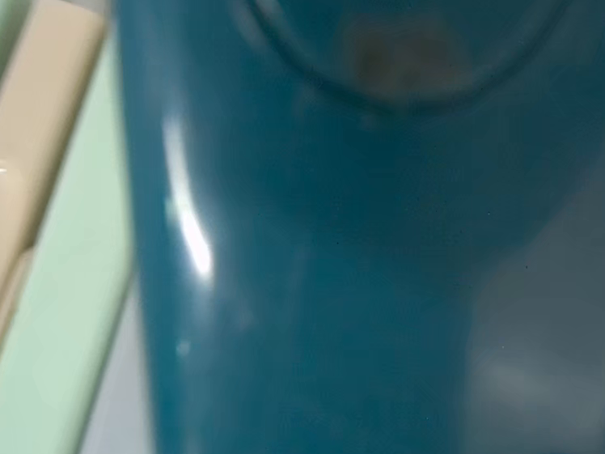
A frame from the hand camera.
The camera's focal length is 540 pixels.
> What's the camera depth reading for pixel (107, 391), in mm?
149 millimeters
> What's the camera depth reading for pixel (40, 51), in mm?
167 millimeters
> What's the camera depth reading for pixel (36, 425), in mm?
148 millimeters
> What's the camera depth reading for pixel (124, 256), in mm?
155 millimeters
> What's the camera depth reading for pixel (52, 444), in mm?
147 millimeters
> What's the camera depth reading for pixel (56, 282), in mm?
155 millimeters
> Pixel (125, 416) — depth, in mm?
147 millimeters
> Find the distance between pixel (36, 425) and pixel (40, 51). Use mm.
97 millimeters
